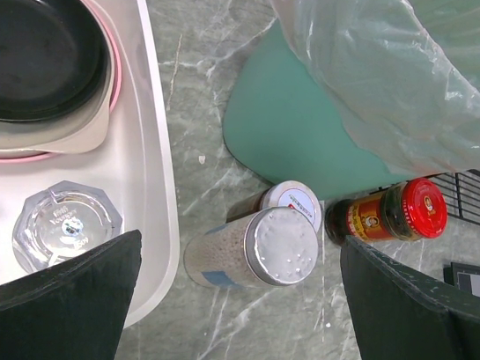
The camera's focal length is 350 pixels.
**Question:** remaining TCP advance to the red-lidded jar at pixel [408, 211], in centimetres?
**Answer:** Looks like 13.6 centimetres.

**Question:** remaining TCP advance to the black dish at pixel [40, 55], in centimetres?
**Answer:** Looks like 20.9 centimetres.

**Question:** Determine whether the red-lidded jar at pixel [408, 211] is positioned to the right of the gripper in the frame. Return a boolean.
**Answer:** true

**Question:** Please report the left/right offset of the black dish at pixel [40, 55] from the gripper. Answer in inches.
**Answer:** About 7.4 inches to the left, I think.

